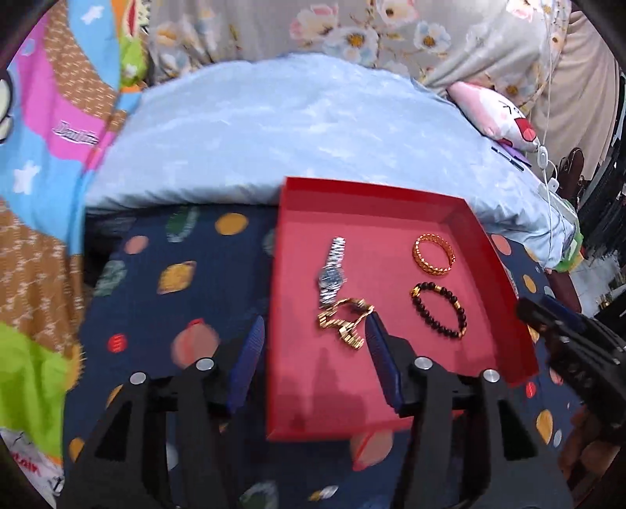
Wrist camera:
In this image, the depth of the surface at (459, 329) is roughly 208 mm.
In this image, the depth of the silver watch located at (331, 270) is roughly 230 mm.
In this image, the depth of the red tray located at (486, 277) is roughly 229 mm.
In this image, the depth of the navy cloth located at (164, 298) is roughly 200 mm.
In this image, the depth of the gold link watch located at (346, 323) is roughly 197 mm.
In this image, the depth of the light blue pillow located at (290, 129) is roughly 351 mm.
